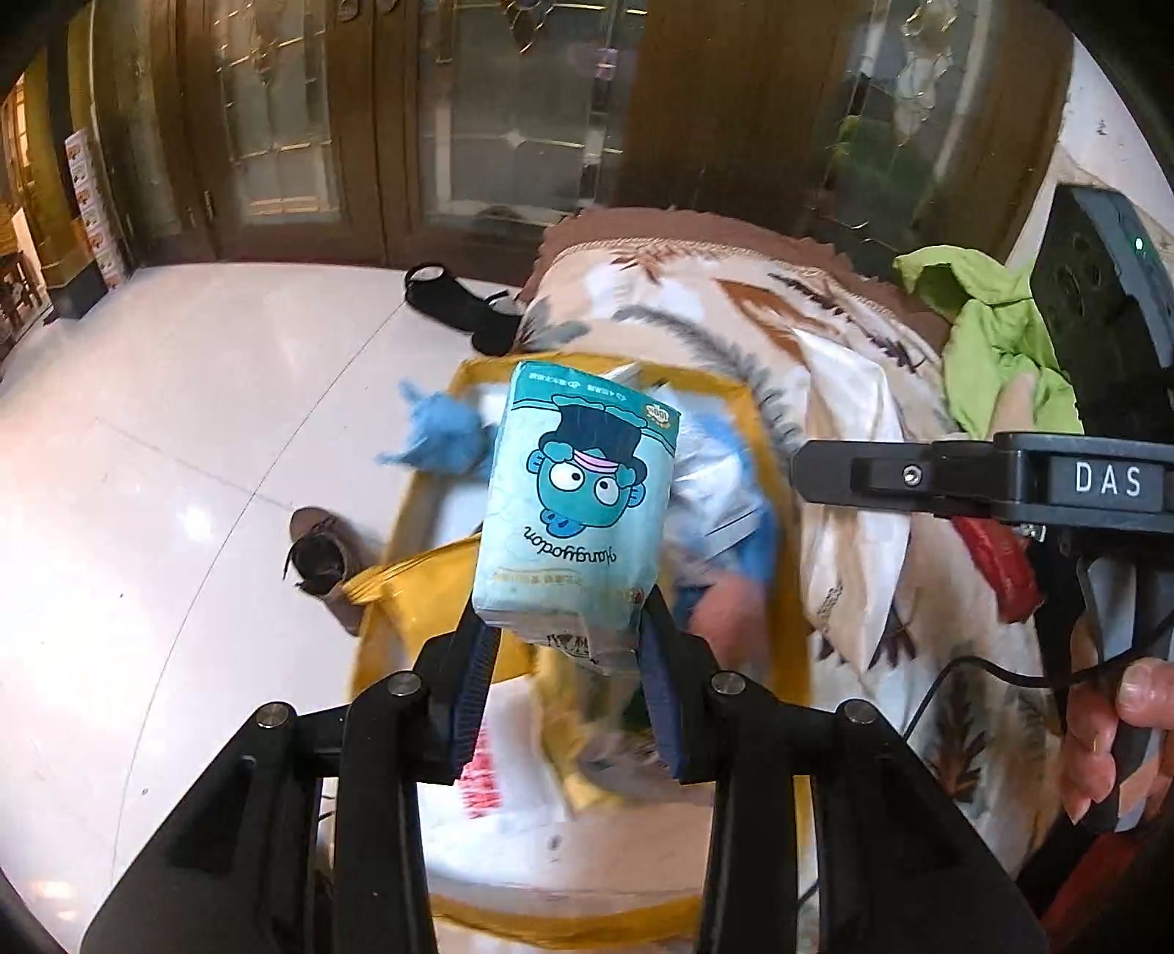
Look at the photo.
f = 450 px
### gripper aperture needed for the teal tissue pack, in cm?
4.5

### What distance separates the teal tissue pack from the camera, in cm?
10.7

### The teal tissue pack: how long, in cm?
7.4

